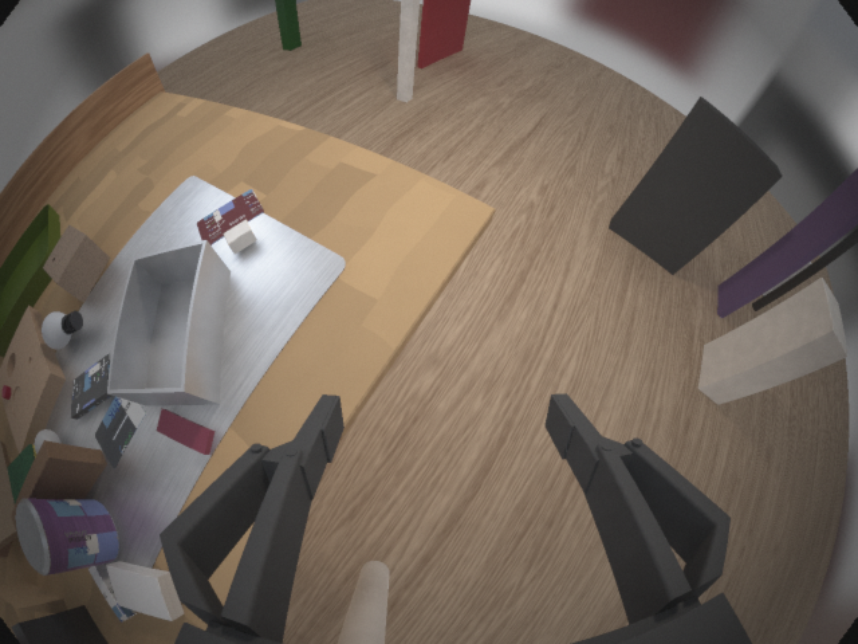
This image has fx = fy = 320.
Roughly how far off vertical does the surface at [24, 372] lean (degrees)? around 90°
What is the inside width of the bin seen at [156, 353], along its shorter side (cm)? around 9.5 centimetres
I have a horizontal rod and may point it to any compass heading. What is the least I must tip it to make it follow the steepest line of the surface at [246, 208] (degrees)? around 0°
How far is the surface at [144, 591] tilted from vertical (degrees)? around 90°
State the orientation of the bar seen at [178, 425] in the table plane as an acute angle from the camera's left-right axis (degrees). around 10°
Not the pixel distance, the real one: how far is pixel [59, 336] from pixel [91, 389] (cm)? around 10.0 centimetres
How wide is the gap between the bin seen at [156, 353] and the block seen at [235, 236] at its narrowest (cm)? around 2.1 centimetres
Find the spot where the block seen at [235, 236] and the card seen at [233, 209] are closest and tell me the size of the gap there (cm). around 1.6 centimetres
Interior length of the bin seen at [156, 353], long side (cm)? around 13.6 centimetres
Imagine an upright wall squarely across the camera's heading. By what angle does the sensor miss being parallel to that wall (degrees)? around 67°
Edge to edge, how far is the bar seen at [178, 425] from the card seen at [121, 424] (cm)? around 3.0 centimetres
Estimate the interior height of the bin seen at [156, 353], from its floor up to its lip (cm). around 5.6 centimetres
